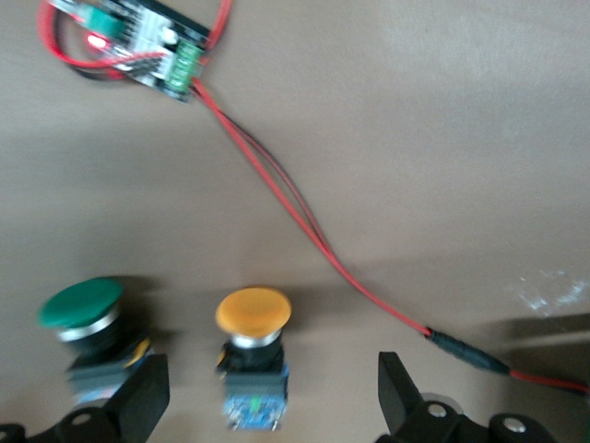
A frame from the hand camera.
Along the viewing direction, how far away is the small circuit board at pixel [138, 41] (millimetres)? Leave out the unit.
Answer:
156
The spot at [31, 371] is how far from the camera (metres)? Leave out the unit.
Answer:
0.226
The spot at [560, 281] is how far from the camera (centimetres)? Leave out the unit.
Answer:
20.9
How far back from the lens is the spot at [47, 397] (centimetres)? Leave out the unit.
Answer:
23.2
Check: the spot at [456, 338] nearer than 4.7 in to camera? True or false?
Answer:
false
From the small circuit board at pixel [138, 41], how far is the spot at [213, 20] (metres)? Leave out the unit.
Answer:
0.035
